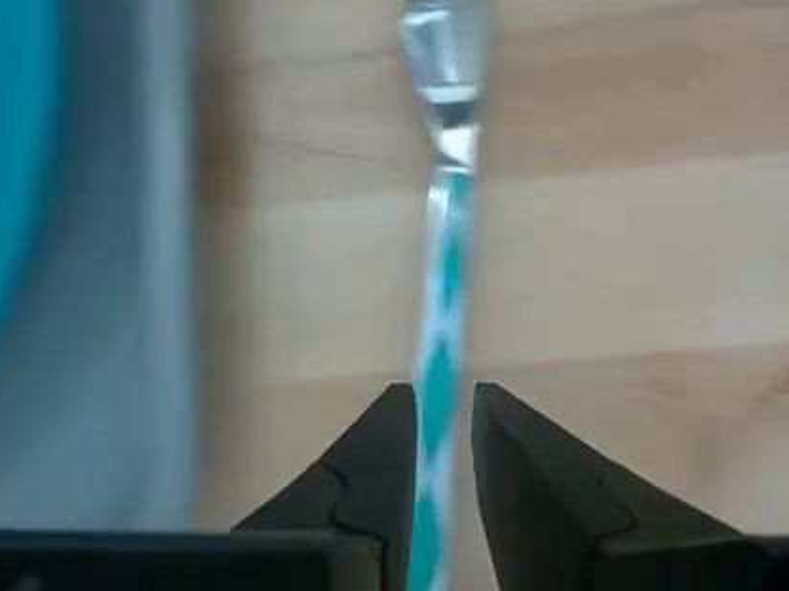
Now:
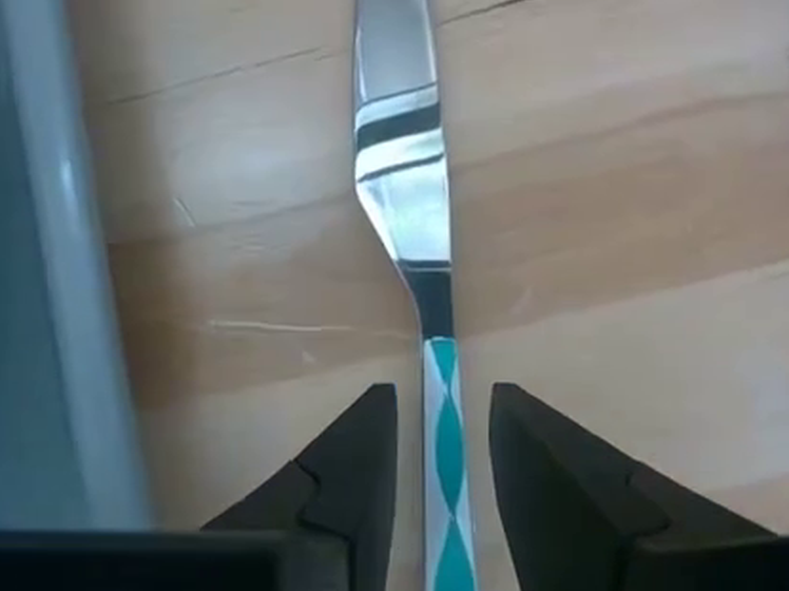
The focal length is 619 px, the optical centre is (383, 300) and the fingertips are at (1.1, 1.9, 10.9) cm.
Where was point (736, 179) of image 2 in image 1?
[750, 72]
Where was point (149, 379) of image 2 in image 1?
[211, 185]
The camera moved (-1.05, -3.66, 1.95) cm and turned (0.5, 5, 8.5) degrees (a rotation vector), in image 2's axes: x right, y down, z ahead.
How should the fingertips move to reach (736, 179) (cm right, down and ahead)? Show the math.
Same point in image 1: (750, 72)
Lens distortion: small
Without the rotation = (750, 72) rotated by (-0.5, -5, -8.5) degrees = (645, 42)
Disparity in y = 42 − 179 = -137 px
Pixels from centre = 42 − 300 = -258 px
Depth = (focal length × move down − pixels from centre × move ahead) ÷ disparity = (619 × (-3.66) − (-258) × 1.95) ÷ (-137) = (-2265.54 − (-503.1)) ÷ (-137) = -1762.44 ÷ (-137) = 12.9 cm
Right of the camera = (x − centre x) × depth ÷ focal length = (736 − 383) × 12.9 ÷ 619 = 7.4 cm
Down from the camera = (y − centre y) × depth ÷ focal length = (179 − 300) × 12.9 ÷ 619 = -2.5 cm
Offset = (right, down, depth) − fingertips = (7.4, -2.5, 12.9) − (1.1, 1.9, 10.9) = (6.3, -4.4, 2.0) cm
If I closed now, would that point be between the fingertips? no
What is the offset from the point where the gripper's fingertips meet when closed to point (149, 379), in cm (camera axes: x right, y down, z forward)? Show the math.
Same point in image 1: (211, 185)
Lens distortion: small
Without the rotation = (211, 185) rotated by (-0.5, -5, -8.5) degrees = (136, 219)
Disparity in y = 219 − 379 = -160 px
Pixels from centre = 219 − 300 = -81 px
Depth = (focal length × move down − pixels from centre × move ahead) ÷ disparity = (619 × (-3.66) − (-81) × 1.95) ÷ (-160) = (-2265.54 − (-157.95)) ÷ (-160) = -2107.59 ÷ (-160) = 13.2 cm
Right of the camera = (x − centre x) × depth ÷ focal length = (149 − 383) × 13.2 ÷ 619 = -5.0 cm
Down from the camera = (y − centre y) × depth ÷ focal length = (379 − 300) × 13.2 ÷ 619 = 1.7 cm
Offset = (right, down, depth) − fingertips = (-5.0, 1.7, 13.2) − (1.1, 1.9, 10.9) = (-6.1, -0.2, 2.3) cm
If I closed now, would that point be between the fingertips? no
